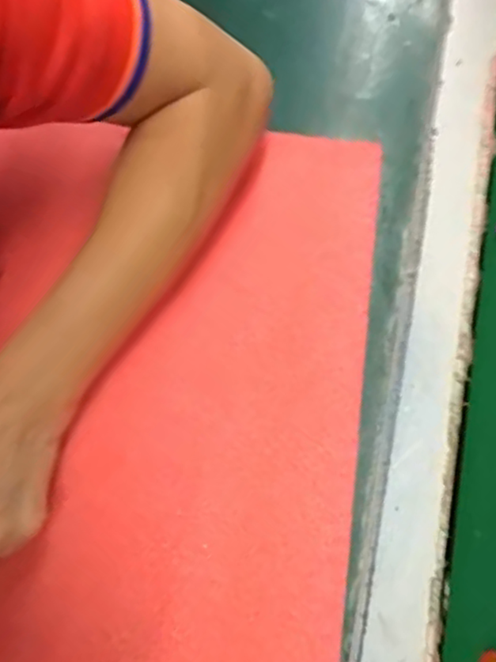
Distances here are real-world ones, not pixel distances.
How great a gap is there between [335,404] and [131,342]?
117 millimetres

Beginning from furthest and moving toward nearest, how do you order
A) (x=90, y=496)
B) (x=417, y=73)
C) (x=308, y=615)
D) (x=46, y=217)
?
(x=417, y=73) > (x=46, y=217) > (x=90, y=496) > (x=308, y=615)

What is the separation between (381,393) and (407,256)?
89 millimetres

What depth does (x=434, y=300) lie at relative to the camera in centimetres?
36.7

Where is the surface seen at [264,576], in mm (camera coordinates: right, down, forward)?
(8, 123, 301)

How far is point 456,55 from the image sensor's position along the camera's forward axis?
438mm

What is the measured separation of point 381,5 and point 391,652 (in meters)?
0.424

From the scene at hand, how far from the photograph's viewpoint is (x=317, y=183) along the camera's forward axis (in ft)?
1.283

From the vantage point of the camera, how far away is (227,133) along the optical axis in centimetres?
33.8

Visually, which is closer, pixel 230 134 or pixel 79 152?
pixel 230 134

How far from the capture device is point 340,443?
1.069 ft

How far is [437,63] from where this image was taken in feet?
1.433

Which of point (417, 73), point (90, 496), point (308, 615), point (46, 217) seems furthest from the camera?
point (417, 73)

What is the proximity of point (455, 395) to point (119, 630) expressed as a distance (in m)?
0.217

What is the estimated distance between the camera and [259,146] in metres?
0.401

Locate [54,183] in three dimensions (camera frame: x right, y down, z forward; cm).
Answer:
(-11.7, -8.8, 39.5)

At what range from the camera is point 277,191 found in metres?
0.390

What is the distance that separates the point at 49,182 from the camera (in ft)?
1.295

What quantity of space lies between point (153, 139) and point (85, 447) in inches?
6.41

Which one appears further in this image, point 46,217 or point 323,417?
point 46,217

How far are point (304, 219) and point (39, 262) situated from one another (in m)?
0.162

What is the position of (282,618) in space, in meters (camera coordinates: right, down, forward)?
(0.017, 0.141, 0.292)

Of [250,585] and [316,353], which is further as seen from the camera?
[316,353]
